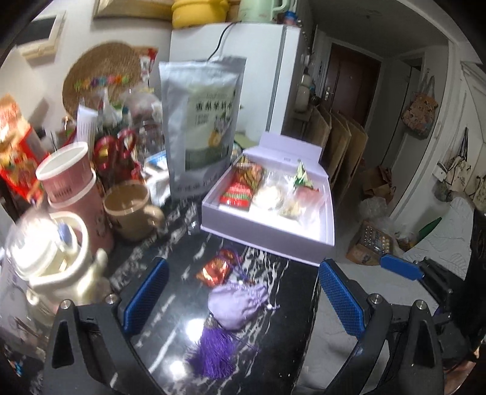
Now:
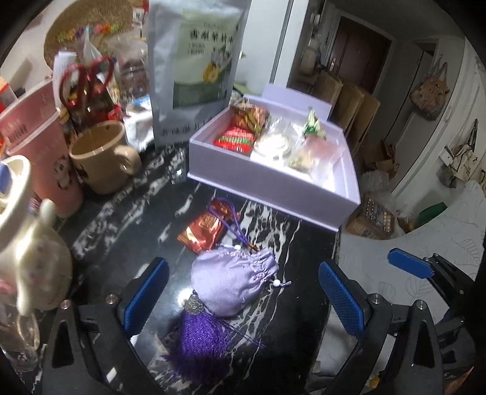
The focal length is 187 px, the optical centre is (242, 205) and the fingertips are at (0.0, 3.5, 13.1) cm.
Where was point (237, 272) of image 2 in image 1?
[240, 299]
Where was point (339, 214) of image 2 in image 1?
[320, 253]
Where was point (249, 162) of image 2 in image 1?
[248, 219]
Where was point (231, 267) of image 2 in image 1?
[236, 296]
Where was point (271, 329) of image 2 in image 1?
[266, 339]
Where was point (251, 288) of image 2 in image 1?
[250, 310]
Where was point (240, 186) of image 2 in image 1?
[241, 236]
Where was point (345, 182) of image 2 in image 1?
[326, 225]
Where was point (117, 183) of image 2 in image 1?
[144, 233]
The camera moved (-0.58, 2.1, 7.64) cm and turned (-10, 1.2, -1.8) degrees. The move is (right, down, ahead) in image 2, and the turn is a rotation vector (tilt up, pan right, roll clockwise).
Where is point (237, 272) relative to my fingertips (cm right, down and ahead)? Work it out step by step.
Same point in image 1: (240, 299)
Lens distortion: too large to triangulate
Depth by eye: about 14.7 cm
Right of the camera: about -0.4 cm
Down from the camera: about 5.5 cm
From the fingertips = (right, down, depth) - fingertips = (-0.4, 5.5, 14.7) - (0.0, 3.5, 13.1) = (-0.4, 2.0, 1.6) cm
Would closing now pinch that exact spot? no
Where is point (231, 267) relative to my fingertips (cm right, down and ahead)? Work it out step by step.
Same point in image 1: (236, 296)
Lens distortion: small
Without the rotation = (236, 296) rotated by (10, -1.2, 1.8) degrees = (230, 258)
Shift in y = 258 - 267 = -9 px, too small to triangulate
Depth by eye: about 15.1 cm
Right of the camera: about -0.9 cm
Down from the camera: about 5.2 cm
From the fingertips = (right, down, depth) - fingertips = (-0.9, 5.2, 15.1) - (0.0, 3.5, 13.1) = (-0.9, 1.7, 2.0) cm
Would closing now pinch that exact spot? no
